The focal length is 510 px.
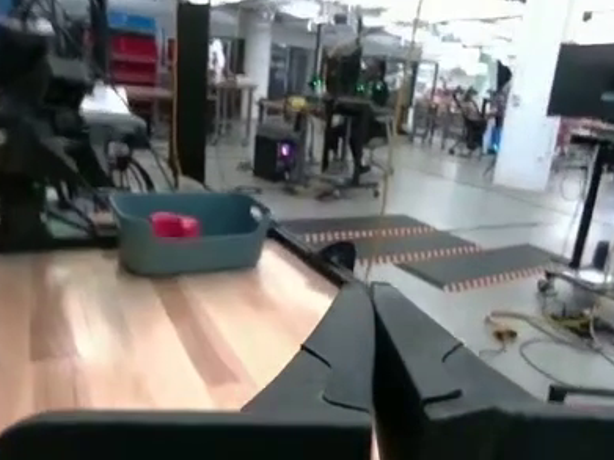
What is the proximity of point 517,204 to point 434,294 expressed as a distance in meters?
3.00

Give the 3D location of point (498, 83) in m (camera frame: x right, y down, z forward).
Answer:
(2.315, -1.767, 6.090)

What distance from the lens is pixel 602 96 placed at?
9.765ft

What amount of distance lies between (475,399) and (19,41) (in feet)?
2.10

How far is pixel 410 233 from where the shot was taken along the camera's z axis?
175.72 inches

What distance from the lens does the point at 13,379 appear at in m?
0.42

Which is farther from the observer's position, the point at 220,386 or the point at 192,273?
the point at 192,273

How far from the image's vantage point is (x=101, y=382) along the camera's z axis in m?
0.42

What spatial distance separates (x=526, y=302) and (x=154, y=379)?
3.19 m

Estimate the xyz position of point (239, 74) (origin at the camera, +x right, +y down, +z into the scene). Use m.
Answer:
(-0.806, -1.857, 6.039)

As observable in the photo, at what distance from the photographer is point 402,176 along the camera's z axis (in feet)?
20.94

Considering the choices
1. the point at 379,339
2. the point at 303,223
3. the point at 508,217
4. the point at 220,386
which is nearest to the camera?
the point at 379,339

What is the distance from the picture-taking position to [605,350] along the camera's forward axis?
2682 mm

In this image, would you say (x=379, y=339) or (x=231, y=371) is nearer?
(x=379, y=339)

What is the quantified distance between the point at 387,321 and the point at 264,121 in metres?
6.02

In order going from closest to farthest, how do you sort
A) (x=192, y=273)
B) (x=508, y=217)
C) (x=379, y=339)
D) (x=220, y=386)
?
1. (x=379, y=339)
2. (x=220, y=386)
3. (x=192, y=273)
4. (x=508, y=217)

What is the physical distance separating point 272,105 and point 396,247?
275.8 cm

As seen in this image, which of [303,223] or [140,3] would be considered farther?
[140,3]

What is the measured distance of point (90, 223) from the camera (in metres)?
0.76

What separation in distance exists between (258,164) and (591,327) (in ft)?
13.10

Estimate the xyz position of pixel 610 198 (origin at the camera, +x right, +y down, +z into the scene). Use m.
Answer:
(2.210, -0.230, 3.673)

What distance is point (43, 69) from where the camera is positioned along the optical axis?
56.8 cm

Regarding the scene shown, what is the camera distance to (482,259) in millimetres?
3923
